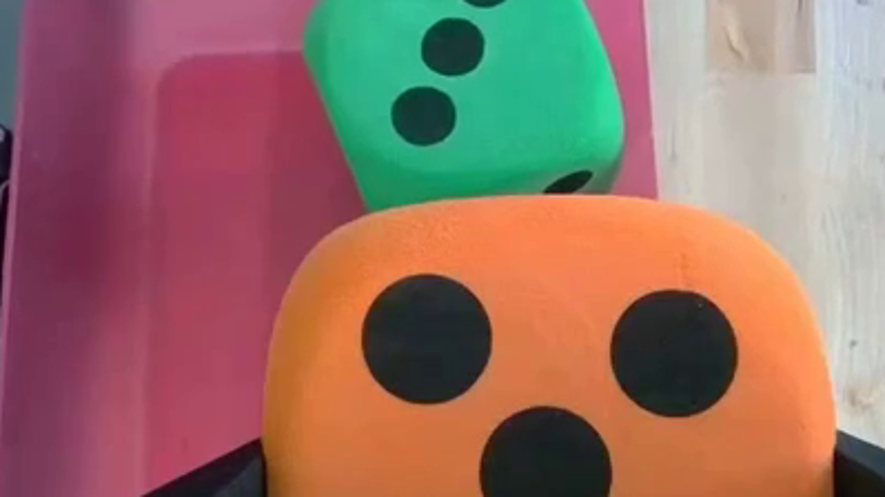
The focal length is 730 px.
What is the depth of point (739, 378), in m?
0.097
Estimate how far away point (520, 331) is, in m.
0.099
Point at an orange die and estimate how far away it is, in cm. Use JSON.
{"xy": [546, 471], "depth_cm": 9.6}
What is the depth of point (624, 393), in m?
0.097
